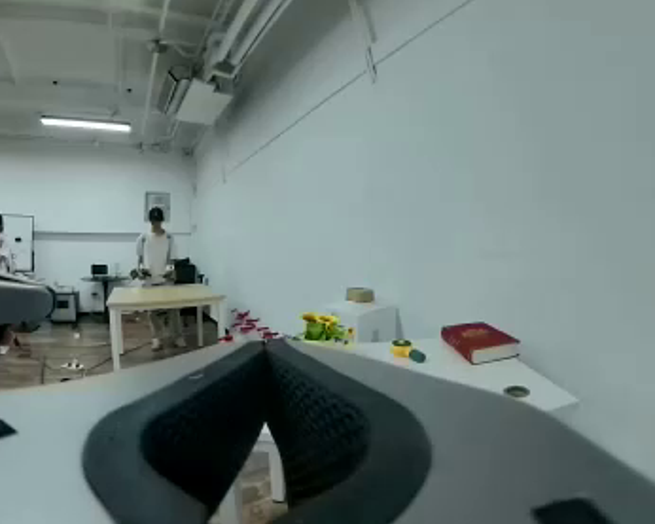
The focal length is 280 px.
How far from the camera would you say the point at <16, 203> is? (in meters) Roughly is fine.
The depth is 3.10 m.
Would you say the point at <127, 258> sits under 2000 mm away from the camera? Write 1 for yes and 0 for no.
0
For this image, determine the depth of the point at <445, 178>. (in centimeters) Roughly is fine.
131 cm.
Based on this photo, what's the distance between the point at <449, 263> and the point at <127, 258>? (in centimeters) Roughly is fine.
Just about 523 cm.
